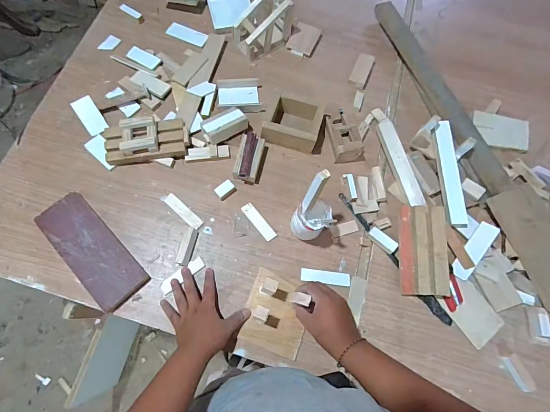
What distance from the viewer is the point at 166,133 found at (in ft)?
2.228

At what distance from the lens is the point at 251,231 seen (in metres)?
0.632

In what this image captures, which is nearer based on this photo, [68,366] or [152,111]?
[152,111]

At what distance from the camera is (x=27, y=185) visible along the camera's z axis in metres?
0.613

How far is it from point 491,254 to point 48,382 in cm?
150.2

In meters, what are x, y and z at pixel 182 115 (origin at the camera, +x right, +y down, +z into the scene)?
(-0.213, -0.206, 0.697)

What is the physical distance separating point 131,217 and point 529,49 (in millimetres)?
1092

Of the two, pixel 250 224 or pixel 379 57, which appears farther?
pixel 379 57

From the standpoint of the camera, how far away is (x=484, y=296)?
634 millimetres

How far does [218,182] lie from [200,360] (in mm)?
346

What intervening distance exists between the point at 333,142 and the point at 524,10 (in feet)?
2.402

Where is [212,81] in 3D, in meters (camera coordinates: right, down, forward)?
(-0.150, -0.297, 0.736)

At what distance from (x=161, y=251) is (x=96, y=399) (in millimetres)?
965

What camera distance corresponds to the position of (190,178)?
0.660 m

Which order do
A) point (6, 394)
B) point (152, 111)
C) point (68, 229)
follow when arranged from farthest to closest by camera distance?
1. point (6, 394)
2. point (152, 111)
3. point (68, 229)

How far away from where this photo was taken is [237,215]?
641mm

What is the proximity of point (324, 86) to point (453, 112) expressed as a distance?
0.983 feet

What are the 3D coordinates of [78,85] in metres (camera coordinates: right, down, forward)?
(-0.465, -0.286, 0.707)

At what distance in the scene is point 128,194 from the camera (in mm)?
627

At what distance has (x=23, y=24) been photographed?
1.744 meters

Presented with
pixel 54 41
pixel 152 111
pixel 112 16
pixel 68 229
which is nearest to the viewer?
pixel 68 229

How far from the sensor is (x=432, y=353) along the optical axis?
0.594 m

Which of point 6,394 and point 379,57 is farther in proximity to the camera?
point 6,394
